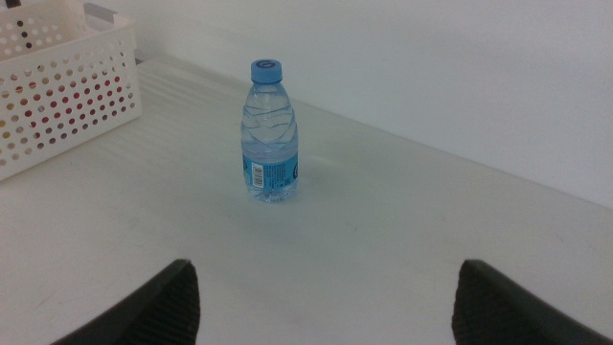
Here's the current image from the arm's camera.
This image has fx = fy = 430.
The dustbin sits 0.540 m from the camera.
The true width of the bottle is 0.062 m.
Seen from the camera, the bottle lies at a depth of 0.459 m.
